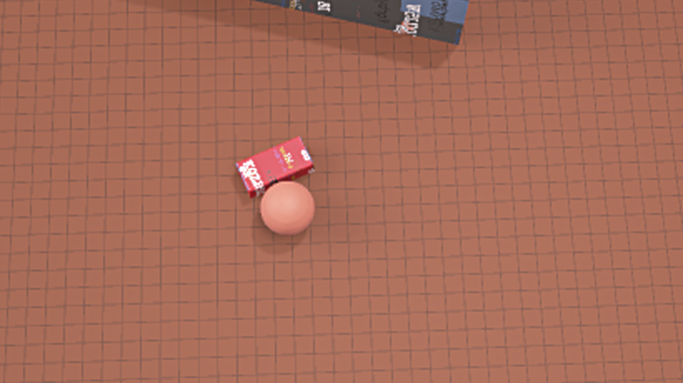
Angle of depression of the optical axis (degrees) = 70
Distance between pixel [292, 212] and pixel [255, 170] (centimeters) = 5.3
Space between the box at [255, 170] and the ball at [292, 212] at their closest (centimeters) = 0.5
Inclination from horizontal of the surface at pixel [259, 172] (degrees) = 0
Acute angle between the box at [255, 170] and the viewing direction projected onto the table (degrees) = 65
